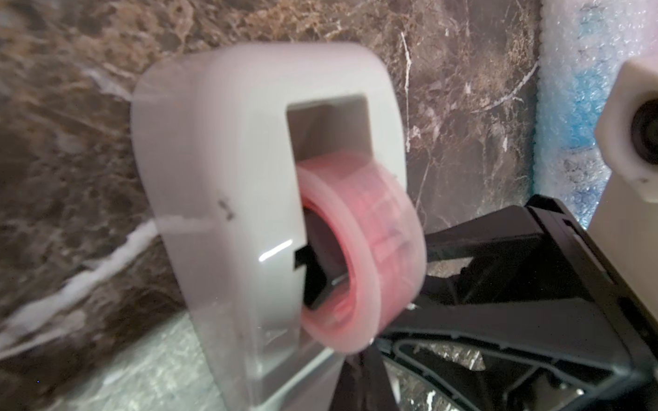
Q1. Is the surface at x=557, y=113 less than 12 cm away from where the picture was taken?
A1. no

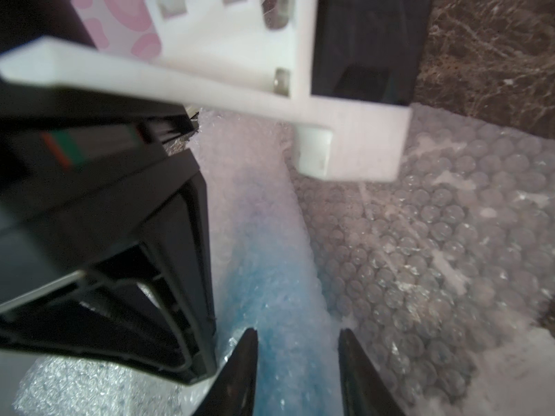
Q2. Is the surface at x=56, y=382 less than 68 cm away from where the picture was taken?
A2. yes

